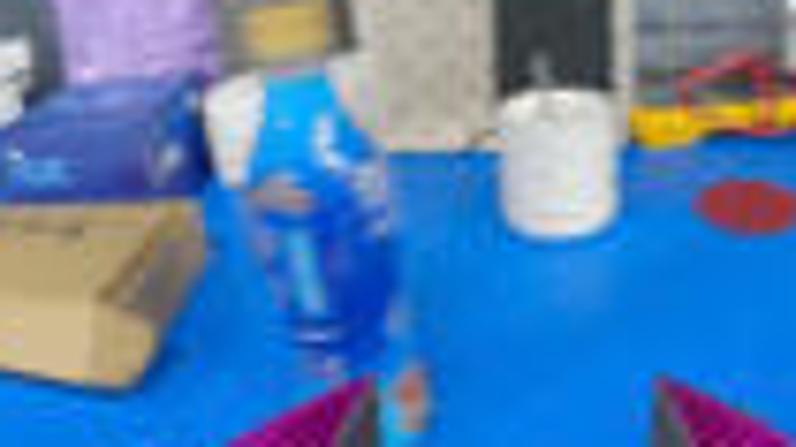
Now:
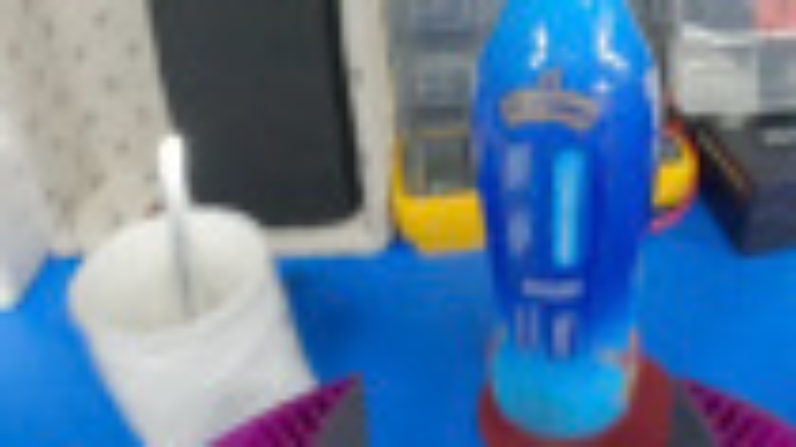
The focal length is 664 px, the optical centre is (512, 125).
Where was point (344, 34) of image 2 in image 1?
[614, 14]
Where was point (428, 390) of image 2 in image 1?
[665, 201]
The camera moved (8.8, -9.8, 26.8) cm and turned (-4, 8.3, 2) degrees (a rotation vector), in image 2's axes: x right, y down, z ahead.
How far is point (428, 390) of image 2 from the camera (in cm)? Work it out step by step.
In image 1: (665, 201)
Lens distortion: too large to triangulate
Depth by eye ≈ 28.3 cm
